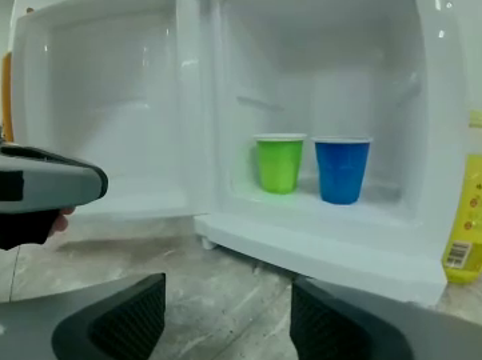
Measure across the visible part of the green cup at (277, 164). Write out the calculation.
Physical span ≈ 5.9 cm
Edges: (257, 164), (299, 164)
Span in the image = 299 − 257 = 42 px
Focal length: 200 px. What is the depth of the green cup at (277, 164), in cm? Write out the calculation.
Distance from the camera = focal length × physical span / span in the image = 200 × 5.9 / 42 = 28.1 cm
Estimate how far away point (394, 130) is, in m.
0.255
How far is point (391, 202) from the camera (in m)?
0.215
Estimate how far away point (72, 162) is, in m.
0.118
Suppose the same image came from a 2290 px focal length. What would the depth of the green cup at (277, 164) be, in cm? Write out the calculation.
Distance from the camera = focal length × physical span / span in the image = 2290 × 5.9 / 42 = 321.7 cm
